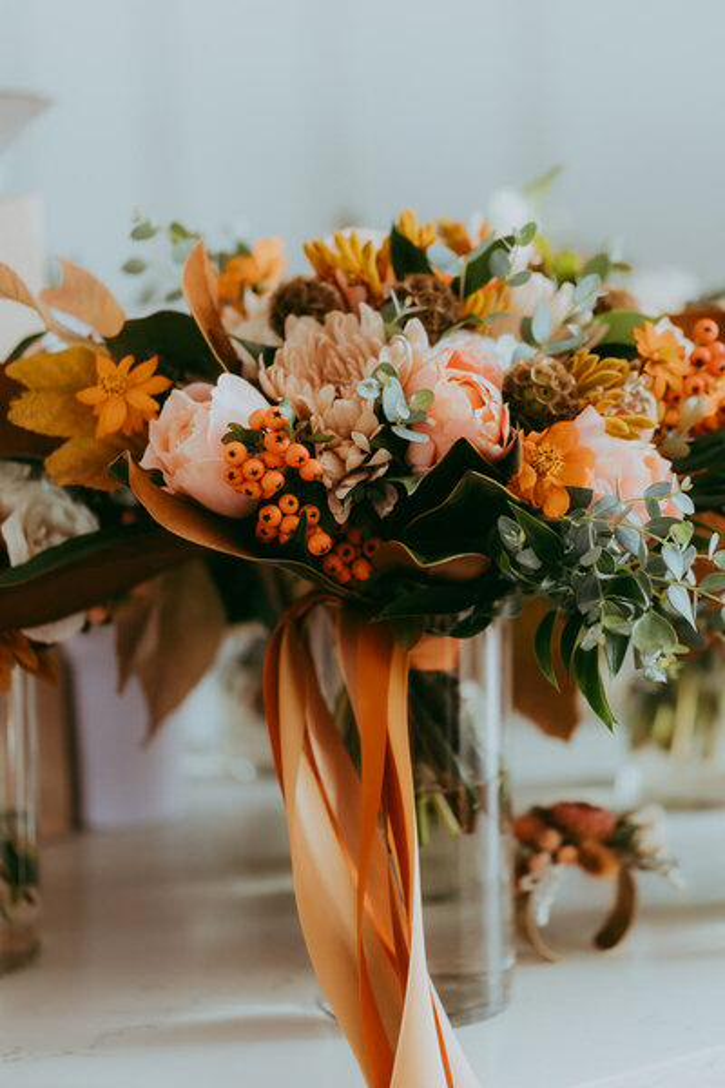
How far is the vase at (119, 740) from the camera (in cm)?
111.5
